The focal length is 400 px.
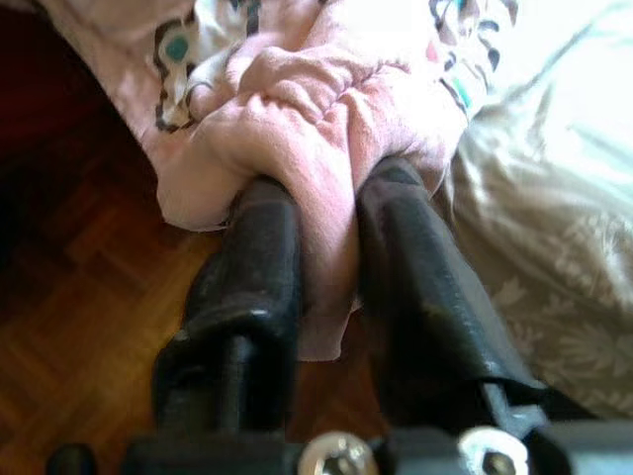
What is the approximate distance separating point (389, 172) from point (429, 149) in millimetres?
22

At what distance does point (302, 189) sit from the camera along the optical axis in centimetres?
6.9

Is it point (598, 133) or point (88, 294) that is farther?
point (88, 294)

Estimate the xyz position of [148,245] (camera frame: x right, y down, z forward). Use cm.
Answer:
(-34.6, 2.7, 85.0)

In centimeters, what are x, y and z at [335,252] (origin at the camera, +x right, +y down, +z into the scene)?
(0.4, 0.3, 6.8)

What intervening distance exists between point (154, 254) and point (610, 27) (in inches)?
32.94

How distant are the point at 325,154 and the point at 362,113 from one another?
0.042 ft

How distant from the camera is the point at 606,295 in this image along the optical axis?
1.269 feet

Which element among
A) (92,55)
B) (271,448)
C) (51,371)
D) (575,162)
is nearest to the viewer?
(271,448)

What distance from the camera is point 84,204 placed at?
86.0 cm

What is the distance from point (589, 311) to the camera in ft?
1.343

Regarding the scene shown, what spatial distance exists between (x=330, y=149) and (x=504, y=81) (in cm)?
42.6

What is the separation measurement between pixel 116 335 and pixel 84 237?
22.0 centimetres

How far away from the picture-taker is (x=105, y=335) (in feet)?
2.695

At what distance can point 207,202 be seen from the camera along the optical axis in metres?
0.095

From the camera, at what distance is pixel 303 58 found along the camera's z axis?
0.085m

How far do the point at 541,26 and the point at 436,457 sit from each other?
1.755ft

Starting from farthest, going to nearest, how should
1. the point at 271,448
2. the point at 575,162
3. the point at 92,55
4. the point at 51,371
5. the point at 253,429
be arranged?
the point at 51,371
the point at 92,55
the point at 575,162
the point at 253,429
the point at 271,448

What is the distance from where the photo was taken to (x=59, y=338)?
82.2 centimetres

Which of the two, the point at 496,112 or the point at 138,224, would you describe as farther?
the point at 138,224

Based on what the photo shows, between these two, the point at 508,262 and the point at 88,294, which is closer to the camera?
the point at 508,262

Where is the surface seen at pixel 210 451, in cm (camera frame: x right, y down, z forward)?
(-1.4, 3.1, 5.5)

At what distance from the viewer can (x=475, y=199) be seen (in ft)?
1.308
